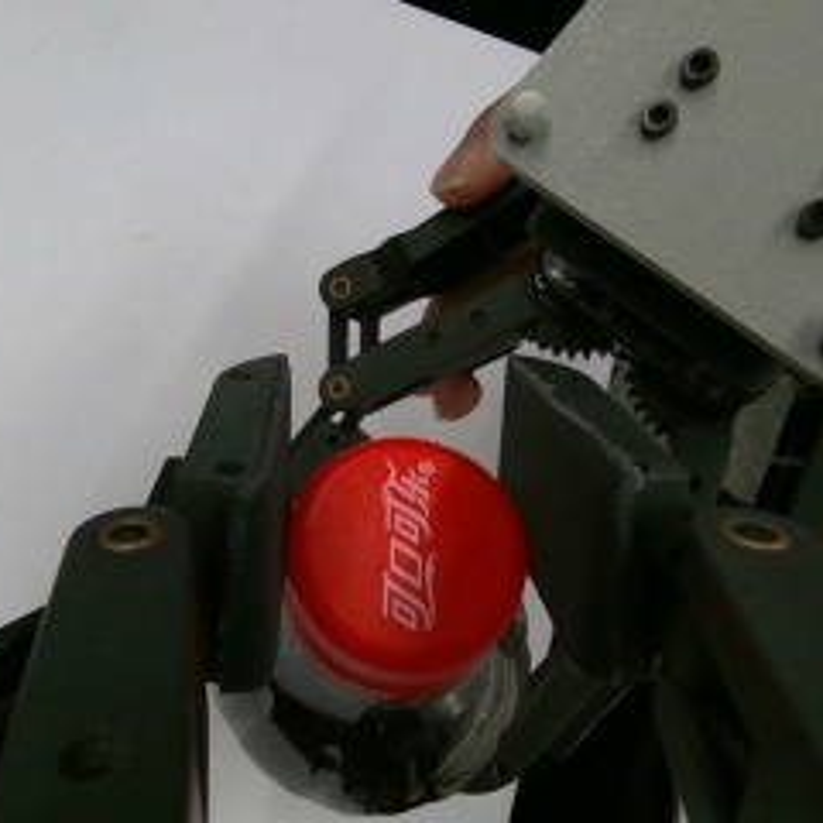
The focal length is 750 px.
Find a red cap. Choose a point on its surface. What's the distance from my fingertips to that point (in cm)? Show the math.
Where the fingertips would meet: at (413, 425), depth ≈ 11.2 cm
Red cap: at (402, 543), depth ≈ 9.4 cm
Ahead = object depth - fingertip depth = 9.4 - 11.2 = -1.8 cm
Right of the fingertips ≈ -0.3 cm
Down from the fingertips ≈ 1.5 cm
Distance = sqrt(ahead^2 + right^2 + down^2) = sqrt((-1.8)^2 + (-0.3)^2 + 1.5^2) = 2.4 cm
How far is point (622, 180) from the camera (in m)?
0.103
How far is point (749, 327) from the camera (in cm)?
10.3
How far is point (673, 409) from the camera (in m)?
0.144
